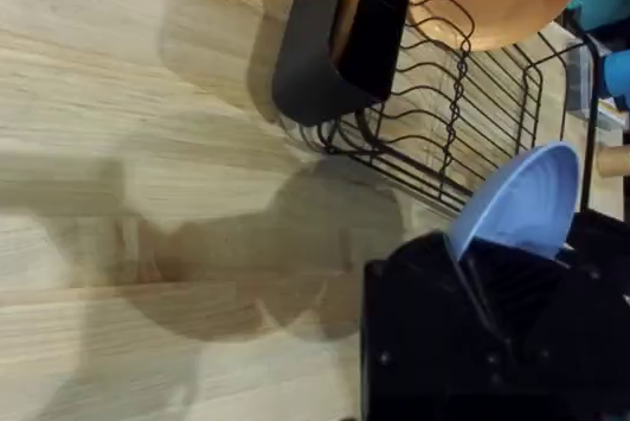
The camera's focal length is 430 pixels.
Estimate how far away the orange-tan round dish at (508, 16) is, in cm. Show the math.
True size ≈ 15.0 cm
Edges: (416, 22), (547, 22)
Apparent size = 547 − 416 = 131 px
Distance from the camera = focal length × true size ÷ apparent size = 430 × 15.0 ÷ 131 = 49.2 cm
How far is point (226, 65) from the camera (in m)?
0.353
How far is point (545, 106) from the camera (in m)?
0.705
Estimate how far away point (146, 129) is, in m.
0.312
